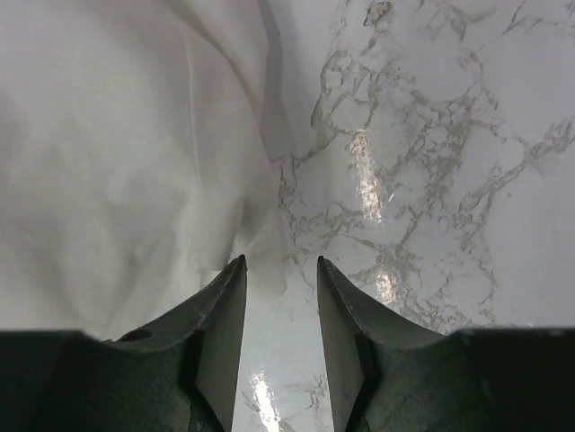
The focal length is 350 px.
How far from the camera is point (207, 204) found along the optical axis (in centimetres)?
16.4

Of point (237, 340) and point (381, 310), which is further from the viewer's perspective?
point (237, 340)

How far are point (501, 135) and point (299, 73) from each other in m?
0.094

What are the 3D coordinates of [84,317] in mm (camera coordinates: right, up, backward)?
(-105, -53, -182)

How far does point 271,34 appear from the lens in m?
0.149

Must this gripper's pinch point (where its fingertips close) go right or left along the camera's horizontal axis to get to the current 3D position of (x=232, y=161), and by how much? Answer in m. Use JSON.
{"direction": "left", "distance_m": 0.022}

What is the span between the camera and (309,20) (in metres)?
0.147

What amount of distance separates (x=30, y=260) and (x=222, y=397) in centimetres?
13.8

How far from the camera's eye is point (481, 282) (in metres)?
0.175

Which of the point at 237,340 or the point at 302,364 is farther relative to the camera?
the point at 302,364

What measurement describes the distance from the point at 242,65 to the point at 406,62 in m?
0.070

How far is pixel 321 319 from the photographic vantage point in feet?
0.437

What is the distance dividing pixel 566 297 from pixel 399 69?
0.464 ft

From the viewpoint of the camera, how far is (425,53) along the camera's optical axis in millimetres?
148

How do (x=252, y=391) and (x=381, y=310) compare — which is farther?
(x=252, y=391)

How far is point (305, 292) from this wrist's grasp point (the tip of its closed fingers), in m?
0.039

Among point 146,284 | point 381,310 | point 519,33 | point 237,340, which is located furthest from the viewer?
point 146,284

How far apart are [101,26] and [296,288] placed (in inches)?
5.84

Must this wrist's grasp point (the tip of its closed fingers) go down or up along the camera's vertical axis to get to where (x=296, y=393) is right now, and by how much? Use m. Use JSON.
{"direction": "down", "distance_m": 0.080}

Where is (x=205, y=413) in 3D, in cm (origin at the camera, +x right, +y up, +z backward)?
(-1.7, -4.2, -7.4)

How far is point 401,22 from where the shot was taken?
5.73 inches

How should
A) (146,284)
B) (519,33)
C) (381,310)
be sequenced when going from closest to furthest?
(381,310) < (519,33) < (146,284)

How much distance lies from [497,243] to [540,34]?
0.092 metres

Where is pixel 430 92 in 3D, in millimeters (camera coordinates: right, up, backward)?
(63, 54, -152)

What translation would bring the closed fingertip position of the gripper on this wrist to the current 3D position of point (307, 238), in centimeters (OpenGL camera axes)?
(1.3, 1.0, -2.4)

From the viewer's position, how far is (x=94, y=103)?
157 millimetres

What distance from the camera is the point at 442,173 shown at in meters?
0.162
